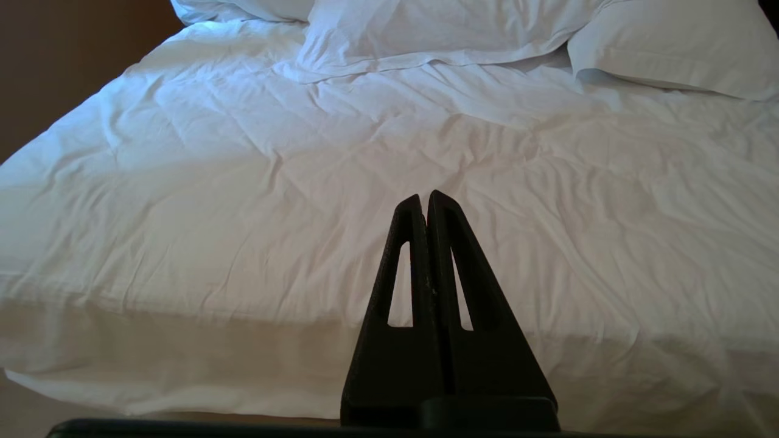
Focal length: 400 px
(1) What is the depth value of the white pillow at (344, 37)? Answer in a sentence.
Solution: The depth is 0.936 metres.
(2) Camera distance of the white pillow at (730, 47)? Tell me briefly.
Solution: Depth: 0.792 metres.
